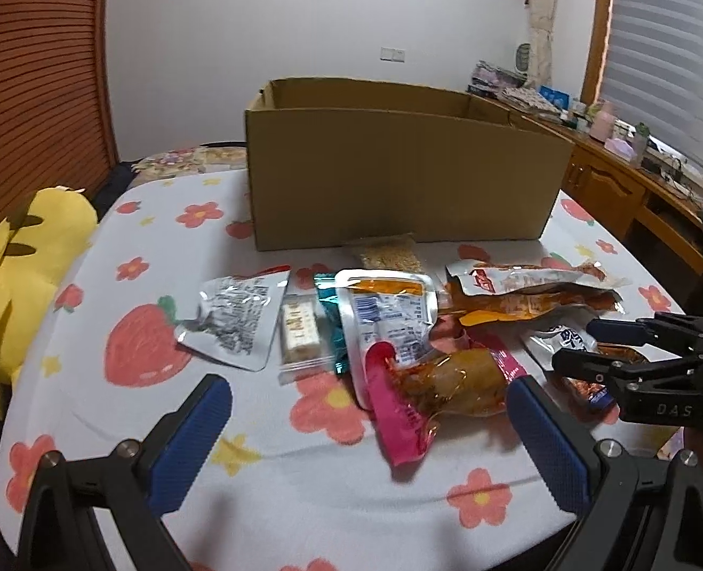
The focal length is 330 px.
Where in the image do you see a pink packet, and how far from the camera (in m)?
(406,410), 0.160 m

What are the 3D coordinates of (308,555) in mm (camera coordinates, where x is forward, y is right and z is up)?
(112, -22, -124)

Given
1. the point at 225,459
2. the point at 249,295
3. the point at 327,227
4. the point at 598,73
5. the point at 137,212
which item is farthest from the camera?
the point at 598,73

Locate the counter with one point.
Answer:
(276, 474)

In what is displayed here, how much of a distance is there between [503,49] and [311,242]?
2522 millimetres

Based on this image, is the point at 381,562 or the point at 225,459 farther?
the point at 225,459

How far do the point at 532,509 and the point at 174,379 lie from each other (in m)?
0.22

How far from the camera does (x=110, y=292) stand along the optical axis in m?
0.23

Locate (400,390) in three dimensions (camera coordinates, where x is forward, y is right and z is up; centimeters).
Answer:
(16.7, 2.5, -5.6)

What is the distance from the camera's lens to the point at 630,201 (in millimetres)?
962

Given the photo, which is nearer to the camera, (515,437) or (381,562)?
(381,562)

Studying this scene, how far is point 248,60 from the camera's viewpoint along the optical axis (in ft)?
5.16

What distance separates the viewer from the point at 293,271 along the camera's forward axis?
0.27m

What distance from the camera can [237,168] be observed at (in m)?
1.12

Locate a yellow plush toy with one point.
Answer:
(16, 271)

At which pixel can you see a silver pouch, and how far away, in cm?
(234, 319), 20.4 cm

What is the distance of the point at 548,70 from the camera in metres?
1.50

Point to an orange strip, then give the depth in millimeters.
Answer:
[384, 313], 194 millimeters

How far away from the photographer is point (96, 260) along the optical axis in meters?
0.26

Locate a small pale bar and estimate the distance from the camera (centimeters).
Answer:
(302, 331), 20.1 centimeters

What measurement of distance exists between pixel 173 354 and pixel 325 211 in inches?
6.40

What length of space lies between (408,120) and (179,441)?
238 mm

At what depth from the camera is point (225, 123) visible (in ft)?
5.96
